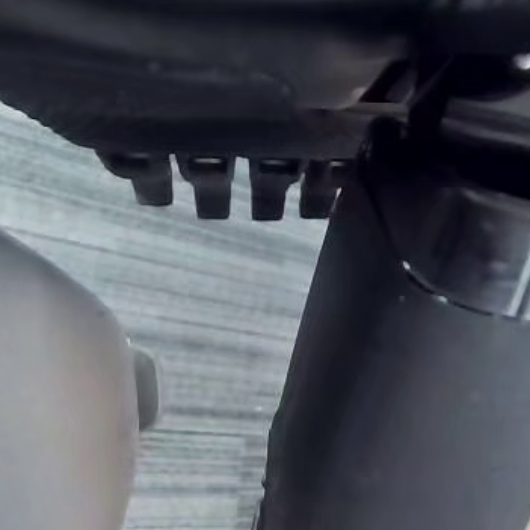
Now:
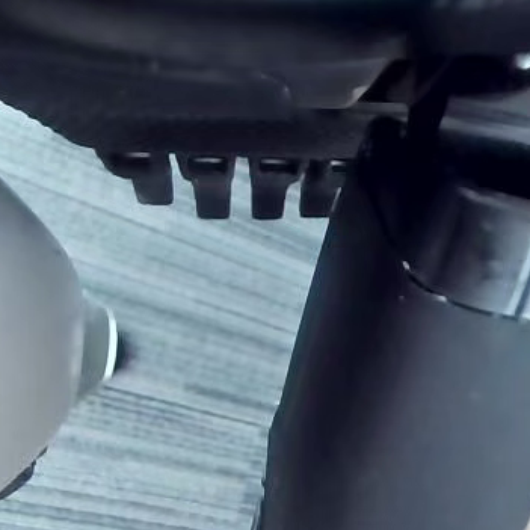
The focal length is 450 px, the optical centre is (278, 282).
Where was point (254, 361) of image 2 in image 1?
[229, 371]
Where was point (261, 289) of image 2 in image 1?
[227, 295]
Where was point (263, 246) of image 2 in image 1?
[222, 251]
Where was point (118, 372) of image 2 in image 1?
hidden
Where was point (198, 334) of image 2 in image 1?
[167, 353]
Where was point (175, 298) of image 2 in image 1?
[138, 318]
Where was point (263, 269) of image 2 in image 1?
[226, 275]
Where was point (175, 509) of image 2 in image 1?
out of view
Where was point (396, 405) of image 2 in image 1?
on the gripper
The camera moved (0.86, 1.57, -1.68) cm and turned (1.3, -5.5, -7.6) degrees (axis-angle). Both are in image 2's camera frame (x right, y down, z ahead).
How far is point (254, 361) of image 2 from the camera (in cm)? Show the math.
Match in image 1: (229, 371)
Lens distortion: small
With the camera's turn undone = (229, 371) rotated by (-1.3, 5.5, 7.6) degrees = (260, 377)
Shift in y = 377 - 361 = 16 px
Pixels from centre = 377 - 282 = 95 px
Depth = (focal length · move down - pixels from centre · move ahead) / shift = (450 · 1.57 - 95 · (-1.68)) / 16 = (706.5 - (-159.6)) / 16 = 866.1 / 16 = 54.1 cm
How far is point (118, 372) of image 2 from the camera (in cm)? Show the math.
Match in image 1: hidden, so can't triangulate
Depth by eye ≈ 48.8 cm
